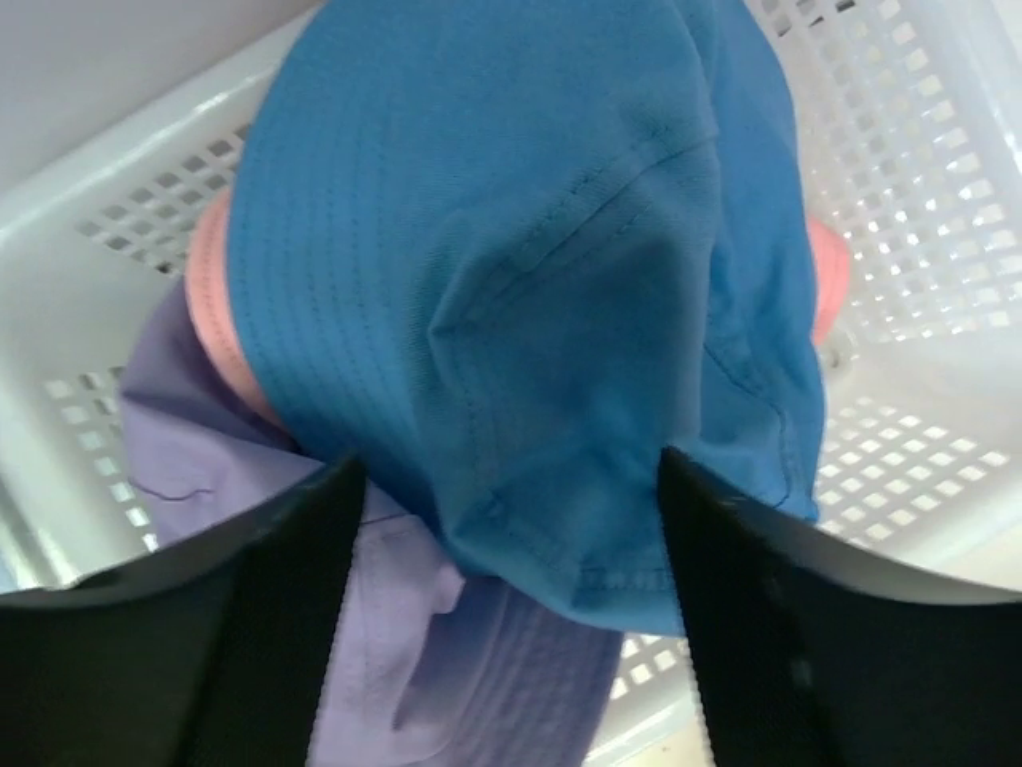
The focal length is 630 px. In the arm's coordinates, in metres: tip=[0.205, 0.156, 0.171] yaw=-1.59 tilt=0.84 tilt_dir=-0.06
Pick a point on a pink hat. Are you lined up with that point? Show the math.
Pink hat: at (208, 256)
Going straight down, the gripper lands at: (508, 460)
Gap right in the image ≈ -0.091 m
Gap up in the image ≈ 0.058 m
Image right, in the arm's axes = (cos(yaw), sin(yaw)) = (cos(-1.59), sin(-1.59)) = (-0.019, -1.000)
Image up, in the arm's axes = (-sin(yaw), cos(yaw)) = (1.000, -0.019)
Move = gap right * image right + gap up * image up = -0.091 * (-0.019, -1.000) + 0.058 * (1.000, -0.019) = (0.060, 0.090) m
New position = tip + move = (0.205, 0.156) + (0.060, 0.090) = (0.265, 0.246) m
Distance to move = sqrt(0.060^2 + 0.090^2) = 0.108 m
Lined up (within 0.02 m)? 0.108 >= 0.02, so no
